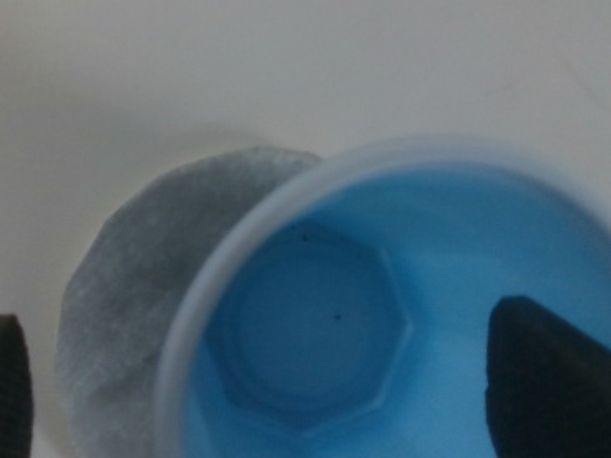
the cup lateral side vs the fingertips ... Right.
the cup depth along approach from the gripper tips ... 6cm.
